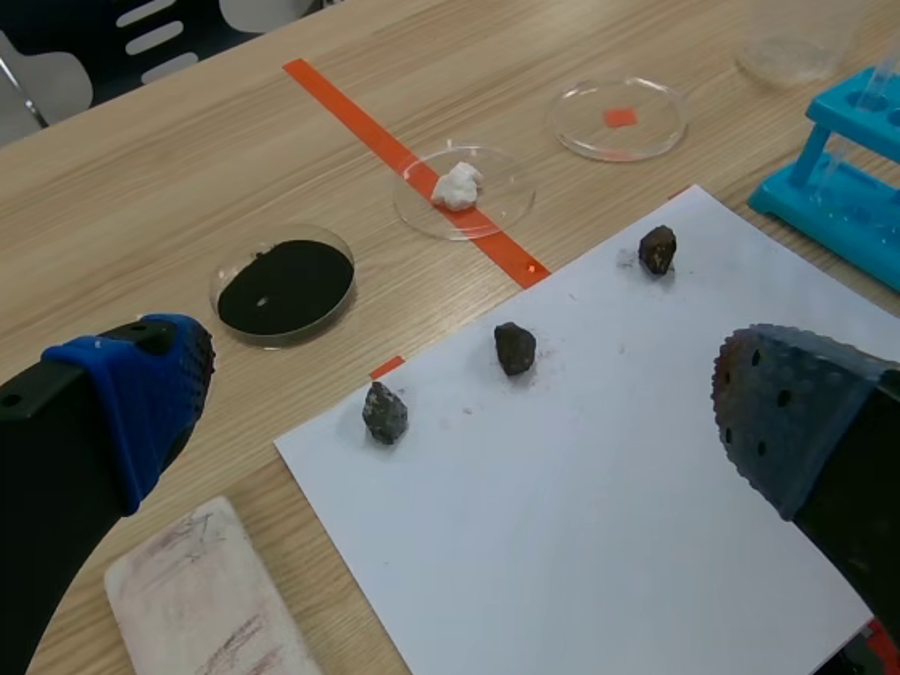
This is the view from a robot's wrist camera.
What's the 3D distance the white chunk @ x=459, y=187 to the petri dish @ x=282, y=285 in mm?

128 mm.

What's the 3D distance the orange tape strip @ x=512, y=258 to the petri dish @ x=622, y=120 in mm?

156 mm.

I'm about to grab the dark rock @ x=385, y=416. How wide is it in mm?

24 mm.

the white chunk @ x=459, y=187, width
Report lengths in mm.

26 mm.

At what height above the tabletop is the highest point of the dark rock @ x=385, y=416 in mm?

23 mm.

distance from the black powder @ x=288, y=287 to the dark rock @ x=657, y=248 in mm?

212 mm.

